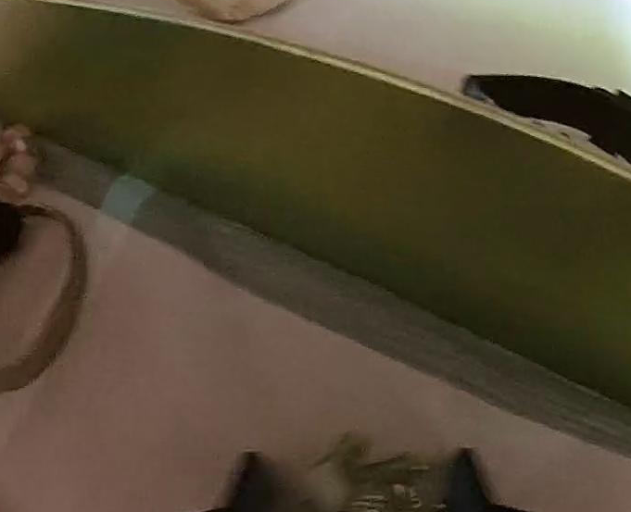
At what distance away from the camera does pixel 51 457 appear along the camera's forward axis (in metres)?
0.128

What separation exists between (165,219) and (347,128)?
0.082m

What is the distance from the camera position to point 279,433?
126 mm

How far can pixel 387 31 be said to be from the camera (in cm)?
18.6

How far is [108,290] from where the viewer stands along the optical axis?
150 millimetres

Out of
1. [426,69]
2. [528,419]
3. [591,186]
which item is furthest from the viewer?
[426,69]

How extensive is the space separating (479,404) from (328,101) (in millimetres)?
76

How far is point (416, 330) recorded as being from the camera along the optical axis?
134mm

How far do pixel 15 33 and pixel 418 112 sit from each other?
0.108 meters

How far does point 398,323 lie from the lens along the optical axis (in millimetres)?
135

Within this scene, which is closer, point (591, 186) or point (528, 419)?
point (591, 186)

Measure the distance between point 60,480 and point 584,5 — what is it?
0.771 feet

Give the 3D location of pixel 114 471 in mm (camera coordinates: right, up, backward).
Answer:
(-50, -51, -125)

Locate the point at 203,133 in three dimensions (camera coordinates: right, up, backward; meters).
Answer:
(-0.024, 0.027, -0.120)

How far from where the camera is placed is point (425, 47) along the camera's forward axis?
0.181 m

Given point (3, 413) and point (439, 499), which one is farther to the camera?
point (3, 413)

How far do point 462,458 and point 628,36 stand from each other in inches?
6.58

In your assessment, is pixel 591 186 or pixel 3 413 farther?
pixel 3 413

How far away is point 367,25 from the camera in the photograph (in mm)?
189

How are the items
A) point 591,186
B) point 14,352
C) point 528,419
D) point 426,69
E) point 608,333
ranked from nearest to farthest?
point 591,186 → point 608,333 → point 528,419 → point 14,352 → point 426,69

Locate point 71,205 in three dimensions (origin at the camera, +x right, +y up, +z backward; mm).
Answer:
(-76, 17, -166)

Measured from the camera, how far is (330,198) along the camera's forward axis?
11.6 cm

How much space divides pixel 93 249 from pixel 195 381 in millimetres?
53
